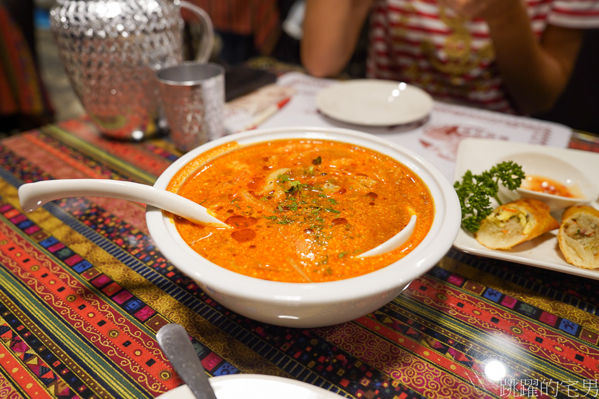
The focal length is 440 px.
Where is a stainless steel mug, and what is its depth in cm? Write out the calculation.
Pixel: (192, 102)
Edge pixels: (190, 62), (196, 146)
Size in the image = √((196 − 190)² + (146 − 62)²) = 84 px
Actual size ≈ 9.1 cm
Distance = focal length × actual size / size in the image = 440 × 9.1 / 84 = 47.7 cm
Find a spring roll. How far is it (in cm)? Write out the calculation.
Pixel: (516, 223)
Edge pixels: (475, 237), (549, 213)
Size in the image = √((549 − 475)² + (237 − 213)²) = 78 px
Actual size ≈ 6.1 cm
Distance = focal length × actual size / size in the image = 440 × 6.1 / 78 = 34.4 cm
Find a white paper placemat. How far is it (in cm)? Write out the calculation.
Pixel: (411, 135)
Edge pixels: (228, 105), (569, 140)
Size in the image = √((569 − 228)² + (140 − 105)²) = 343 px
Actual size ≈ 43.6 cm
Distance = focal length × actual size / size in the image = 440 × 43.6 / 343 = 55.9 cm
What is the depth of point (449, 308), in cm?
32.2
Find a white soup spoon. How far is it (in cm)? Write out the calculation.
Pixel: (116, 190)
Edge pixels: (20, 186), (228, 226)
Size in the image = √((228 − 20)² + (226 − 186)²) = 212 px
Actual size ≈ 14.3 cm
Distance = focal length × actual size / size in the image = 440 × 14.3 / 212 = 29.7 cm
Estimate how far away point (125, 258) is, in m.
0.363
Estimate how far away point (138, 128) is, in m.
0.510
